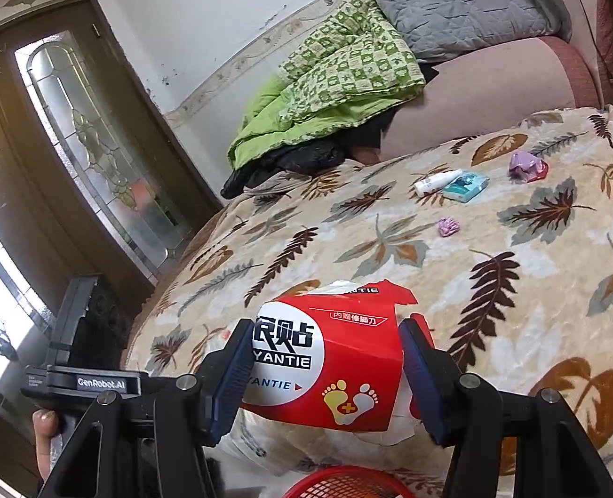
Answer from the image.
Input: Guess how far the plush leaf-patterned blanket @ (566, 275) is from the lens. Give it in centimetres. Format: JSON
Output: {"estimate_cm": 21.6}
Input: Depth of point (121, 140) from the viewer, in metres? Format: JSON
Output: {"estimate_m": 1.099}
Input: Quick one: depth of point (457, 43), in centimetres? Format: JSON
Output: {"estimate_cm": 58.3}
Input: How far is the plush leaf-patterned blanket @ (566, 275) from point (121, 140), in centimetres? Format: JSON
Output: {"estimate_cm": 155.9}
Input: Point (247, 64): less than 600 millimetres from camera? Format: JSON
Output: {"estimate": false}
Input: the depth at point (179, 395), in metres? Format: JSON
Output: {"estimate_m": 0.071}
